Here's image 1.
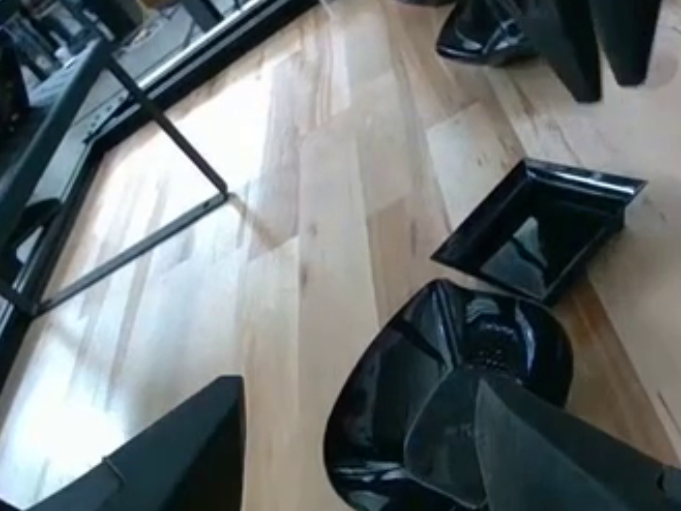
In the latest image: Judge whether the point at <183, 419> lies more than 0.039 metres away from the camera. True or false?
True.
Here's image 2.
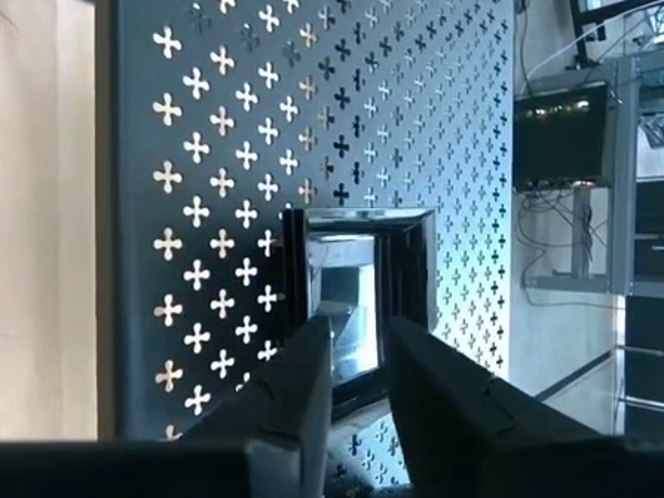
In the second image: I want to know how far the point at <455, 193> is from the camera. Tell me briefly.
0.215 metres, roughly.
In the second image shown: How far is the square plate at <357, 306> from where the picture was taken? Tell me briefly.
Roughly 0.157 metres from the viewpoint.
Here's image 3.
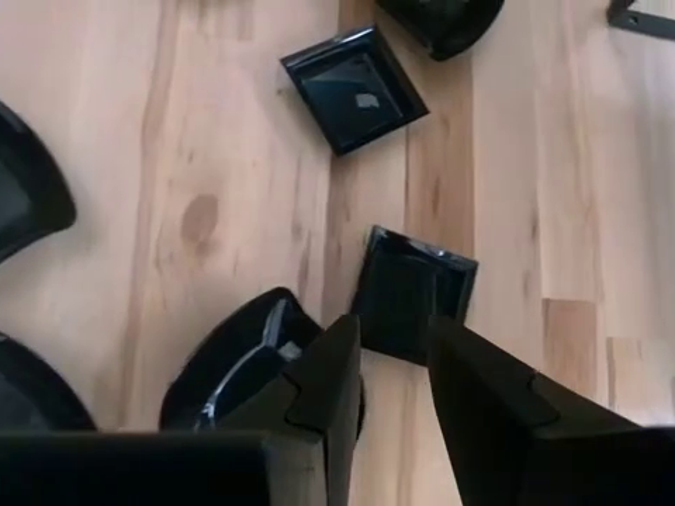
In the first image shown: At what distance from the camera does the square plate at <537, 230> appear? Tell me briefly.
The camera is 0.280 metres from the square plate at <537, 230>.
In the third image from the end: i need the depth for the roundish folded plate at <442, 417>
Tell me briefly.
Roughly 0.230 metres from the viewpoint.
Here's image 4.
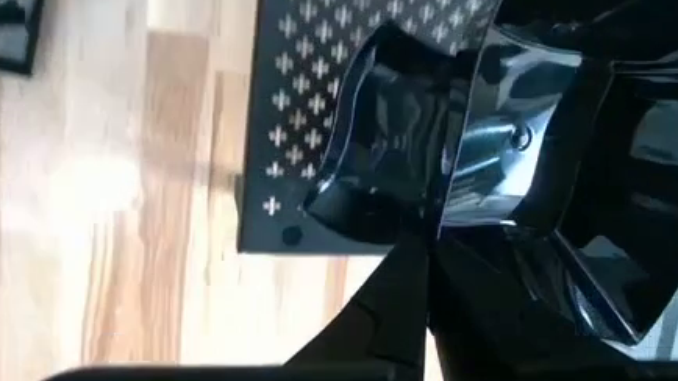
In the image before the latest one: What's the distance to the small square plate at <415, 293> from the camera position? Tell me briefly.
About 0.238 metres.
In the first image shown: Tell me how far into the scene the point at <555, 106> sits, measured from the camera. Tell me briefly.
0.348 metres.
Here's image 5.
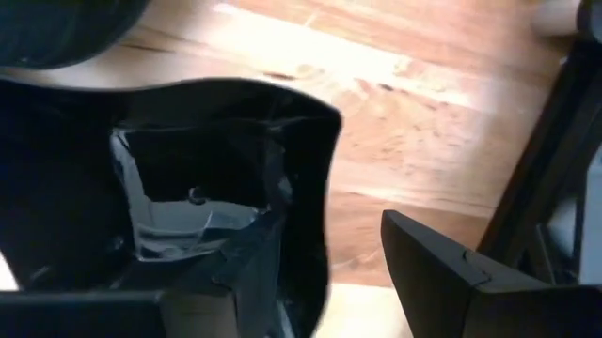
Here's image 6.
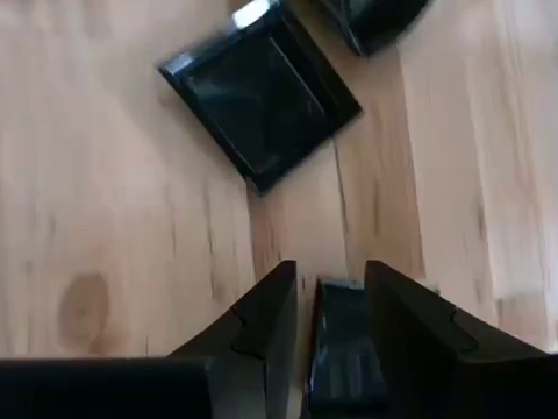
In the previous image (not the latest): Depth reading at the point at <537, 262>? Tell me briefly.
It's 0.118 metres away.
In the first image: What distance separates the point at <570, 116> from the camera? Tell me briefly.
It's roughly 0.334 metres from the lens.
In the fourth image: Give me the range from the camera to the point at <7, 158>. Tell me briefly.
Estimated at 0.328 metres.
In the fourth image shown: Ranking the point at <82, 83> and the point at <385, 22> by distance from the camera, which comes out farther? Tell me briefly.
The point at <82, 83>.
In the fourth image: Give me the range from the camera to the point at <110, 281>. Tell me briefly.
Looks like 0.361 metres.
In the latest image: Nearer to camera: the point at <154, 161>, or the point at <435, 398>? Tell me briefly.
The point at <435, 398>.
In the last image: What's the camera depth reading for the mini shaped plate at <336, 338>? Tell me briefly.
Its depth is about 0.160 metres.
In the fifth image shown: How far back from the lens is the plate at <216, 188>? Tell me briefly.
Looks like 0.113 metres.
